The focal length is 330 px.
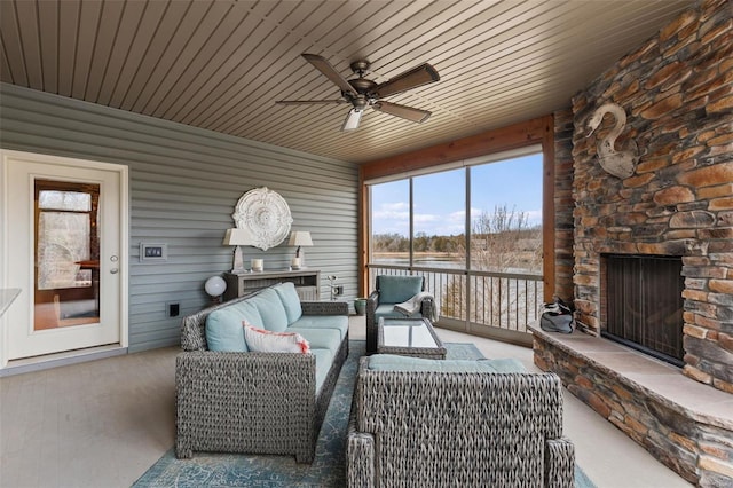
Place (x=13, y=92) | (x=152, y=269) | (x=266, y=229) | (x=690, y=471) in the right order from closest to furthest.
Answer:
(x=690, y=471) → (x=13, y=92) → (x=152, y=269) → (x=266, y=229)

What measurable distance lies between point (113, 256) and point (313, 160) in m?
3.10

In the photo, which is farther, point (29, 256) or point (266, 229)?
point (266, 229)

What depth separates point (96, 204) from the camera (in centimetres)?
377

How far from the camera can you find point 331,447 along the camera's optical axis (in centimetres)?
209

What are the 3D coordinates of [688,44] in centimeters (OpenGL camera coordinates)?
(208, 129, -216)

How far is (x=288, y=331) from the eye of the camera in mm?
3096

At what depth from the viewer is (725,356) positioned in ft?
6.40

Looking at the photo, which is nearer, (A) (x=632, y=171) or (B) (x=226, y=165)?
(A) (x=632, y=171)

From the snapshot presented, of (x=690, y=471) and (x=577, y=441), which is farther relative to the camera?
(x=577, y=441)

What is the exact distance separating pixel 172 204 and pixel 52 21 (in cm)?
221

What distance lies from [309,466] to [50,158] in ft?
12.7

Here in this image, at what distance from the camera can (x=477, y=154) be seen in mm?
4559

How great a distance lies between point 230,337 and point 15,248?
2904 millimetres

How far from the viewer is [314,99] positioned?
3428 mm

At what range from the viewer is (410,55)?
2.63 metres

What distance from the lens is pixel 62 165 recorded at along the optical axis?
3516 millimetres

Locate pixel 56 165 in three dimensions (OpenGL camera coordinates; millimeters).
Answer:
(-3231, 818, -3490)

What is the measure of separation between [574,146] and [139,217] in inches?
193

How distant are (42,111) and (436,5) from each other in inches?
152

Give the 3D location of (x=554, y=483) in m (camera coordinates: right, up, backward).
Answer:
(0.71, -0.91, -1.27)

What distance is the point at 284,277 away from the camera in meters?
4.94

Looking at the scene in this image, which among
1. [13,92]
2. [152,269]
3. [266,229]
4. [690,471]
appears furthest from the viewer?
[266,229]
